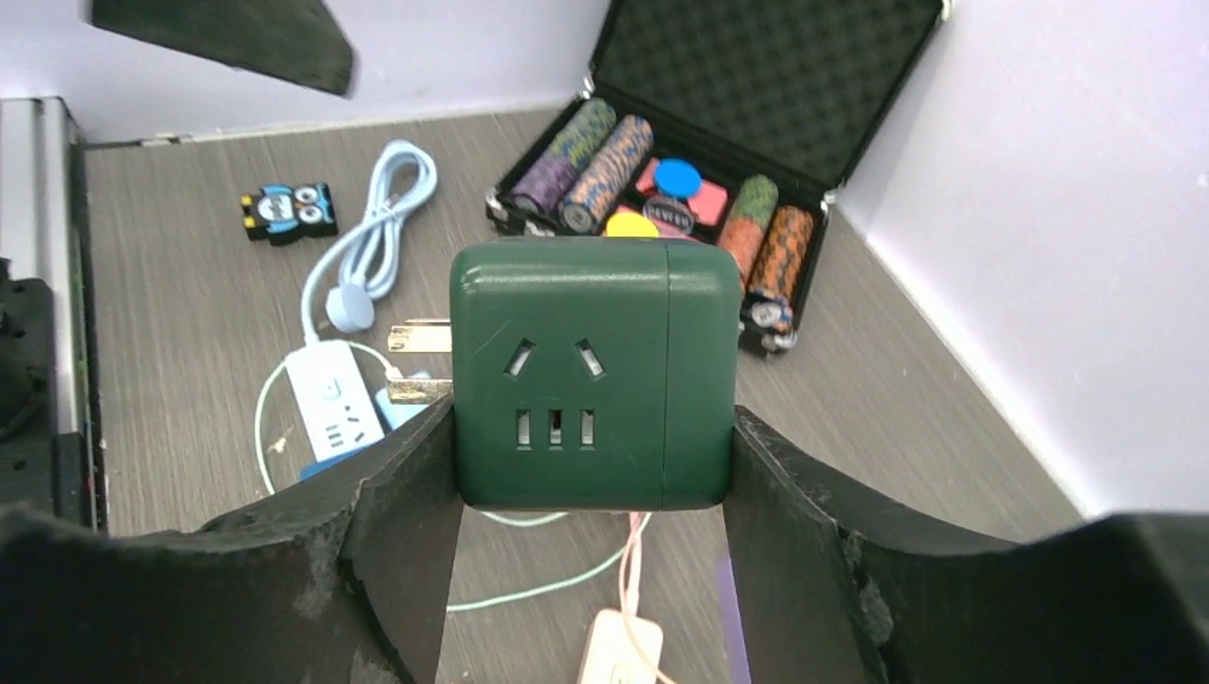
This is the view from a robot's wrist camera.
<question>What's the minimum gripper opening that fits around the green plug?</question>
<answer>About 0.055 meters</answer>
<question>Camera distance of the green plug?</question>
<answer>About 0.118 meters</answer>
